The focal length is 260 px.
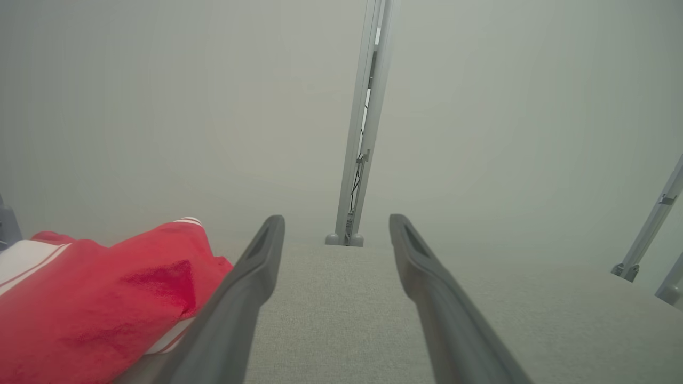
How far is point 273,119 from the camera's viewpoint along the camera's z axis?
65.2 centimetres

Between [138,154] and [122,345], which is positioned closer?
[122,345]

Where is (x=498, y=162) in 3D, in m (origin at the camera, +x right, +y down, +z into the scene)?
(0.440, -0.116, 0.732)

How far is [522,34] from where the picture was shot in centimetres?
61.8

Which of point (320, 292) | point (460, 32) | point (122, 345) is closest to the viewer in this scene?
point (122, 345)

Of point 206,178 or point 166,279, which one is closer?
point 166,279

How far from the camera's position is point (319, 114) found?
2.153 feet

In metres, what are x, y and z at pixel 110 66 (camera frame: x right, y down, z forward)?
(-0.542, -0.319, 0.582)

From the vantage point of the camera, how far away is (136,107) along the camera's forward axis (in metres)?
0.617

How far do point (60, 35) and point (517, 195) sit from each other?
1240mm

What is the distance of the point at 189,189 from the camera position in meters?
0.700

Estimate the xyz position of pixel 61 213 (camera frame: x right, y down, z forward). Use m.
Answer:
(-0.796, 0.029, 0.702)

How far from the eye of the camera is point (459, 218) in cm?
79.2

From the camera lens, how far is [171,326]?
210mm

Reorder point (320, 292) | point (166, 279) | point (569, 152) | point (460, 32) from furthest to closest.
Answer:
point (569, 152) > point (460, 32) > point (320, 292) > point (166, 279)

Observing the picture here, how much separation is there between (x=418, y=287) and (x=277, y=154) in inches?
25.75

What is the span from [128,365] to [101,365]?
0.020 meters

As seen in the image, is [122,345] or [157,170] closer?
[122,345]

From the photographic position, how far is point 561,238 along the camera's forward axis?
825mm

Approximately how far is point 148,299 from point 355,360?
0.621ft

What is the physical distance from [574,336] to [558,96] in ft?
2.095

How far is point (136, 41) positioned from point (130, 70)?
0.214 feet

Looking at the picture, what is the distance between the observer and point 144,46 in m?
0.573
